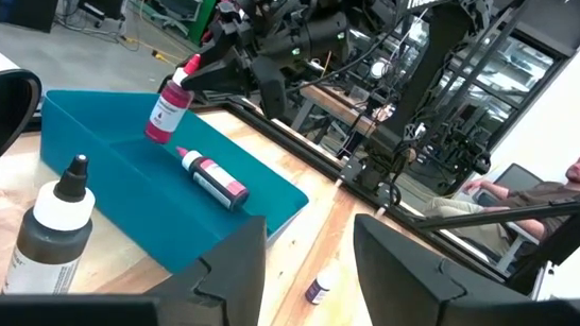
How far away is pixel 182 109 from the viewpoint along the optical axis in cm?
42.0

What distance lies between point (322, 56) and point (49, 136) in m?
0.31

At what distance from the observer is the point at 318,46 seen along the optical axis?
406mm

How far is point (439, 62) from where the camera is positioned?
616 millimetres

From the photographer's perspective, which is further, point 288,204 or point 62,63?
point 62,63

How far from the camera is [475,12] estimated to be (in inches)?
21.74

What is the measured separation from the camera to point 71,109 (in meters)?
0.36

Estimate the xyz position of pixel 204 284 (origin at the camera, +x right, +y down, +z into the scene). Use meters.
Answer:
(-0.016, 0.022, 0.062)

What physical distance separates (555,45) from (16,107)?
473.7cm

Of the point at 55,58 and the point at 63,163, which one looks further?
the point at 55,58

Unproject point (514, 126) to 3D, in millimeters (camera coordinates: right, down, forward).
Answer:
(2505, -401, 3885)

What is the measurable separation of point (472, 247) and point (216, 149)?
648mm

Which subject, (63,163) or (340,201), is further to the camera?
(340,201)

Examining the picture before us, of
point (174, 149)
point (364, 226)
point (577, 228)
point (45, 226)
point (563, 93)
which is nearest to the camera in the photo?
point (364, 226)

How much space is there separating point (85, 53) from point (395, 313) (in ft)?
11.41

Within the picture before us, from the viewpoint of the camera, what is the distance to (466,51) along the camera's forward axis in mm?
678

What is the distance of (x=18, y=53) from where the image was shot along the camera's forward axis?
2.30 metres

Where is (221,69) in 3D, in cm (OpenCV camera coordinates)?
(-7.7, -10.5, 38.7)

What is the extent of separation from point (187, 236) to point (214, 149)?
0.659 feet

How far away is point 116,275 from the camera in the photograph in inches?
10.65

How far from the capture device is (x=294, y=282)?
0.38 meters

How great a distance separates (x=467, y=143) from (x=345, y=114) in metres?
0.78

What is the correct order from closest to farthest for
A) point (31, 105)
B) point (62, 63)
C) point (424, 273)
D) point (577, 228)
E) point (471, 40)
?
1. point (424, 273)
2. point (31, 105)
3. point (471, 40)
4. point (577, 228)
5. point (62, 63)
